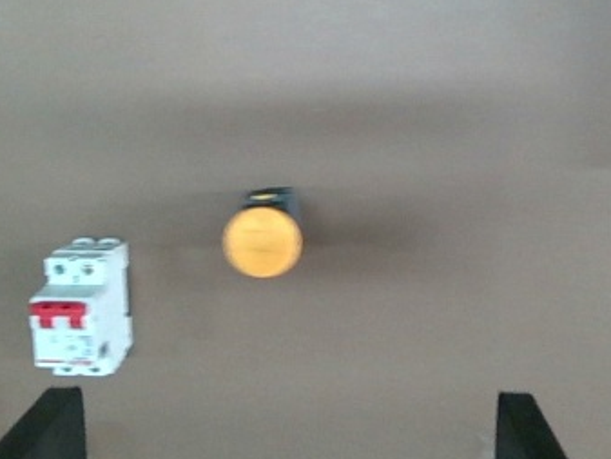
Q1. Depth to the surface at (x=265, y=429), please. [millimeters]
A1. 508 millimeters from the camera.

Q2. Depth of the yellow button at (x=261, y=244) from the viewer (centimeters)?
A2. I'd say 39.0 centimeters.

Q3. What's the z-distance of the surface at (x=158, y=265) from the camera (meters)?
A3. Around 0.479 meters.

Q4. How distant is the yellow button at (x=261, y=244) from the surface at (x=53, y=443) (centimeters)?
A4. Close to 25.2 centimeters.

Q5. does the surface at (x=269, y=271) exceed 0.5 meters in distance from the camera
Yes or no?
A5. no

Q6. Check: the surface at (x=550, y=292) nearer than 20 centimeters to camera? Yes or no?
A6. no

